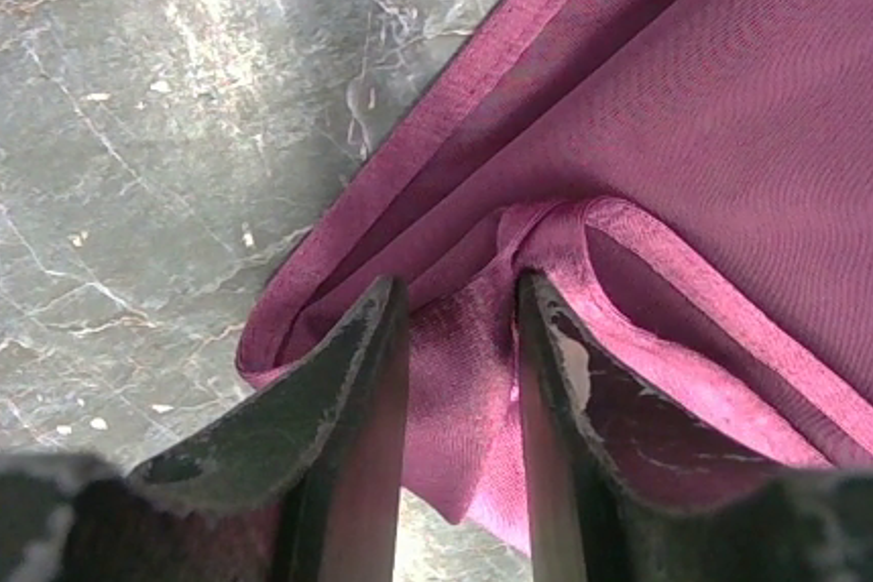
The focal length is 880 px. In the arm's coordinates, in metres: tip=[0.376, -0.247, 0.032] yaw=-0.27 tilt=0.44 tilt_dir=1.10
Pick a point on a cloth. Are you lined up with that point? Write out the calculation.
Cloth: at (861, 112)
Where the gripper would land: (455, 266)
Error right in the picture ≈ 0.075 m
Error up in the picture ≈ 0.024 m
Picture right, in the arm's axes = (cos(yaw), sin(yaw)) = (cos(-0.27), sin(-0.27)) = (0.964, -0.267)
Picture up, in the arm's axes = (-sin(yaw), cos(yaw)) = (0.267, 0.964)
Move = error right * picture right + error up * picture up = 0.075 * (0.964, -0.267) + 0.024 * (0.267, 0.964) = (0.079, 0.003) m
Target = tip + move = (0.376, -0.247) + (0.079, 0.003) = (0.455, -0.244) m
Length of the move = sqrt(0.079^2 + 0.003^2) = 0.079 m
Lined up (within 0.02 m)? 0.079 >= 0.02, so no
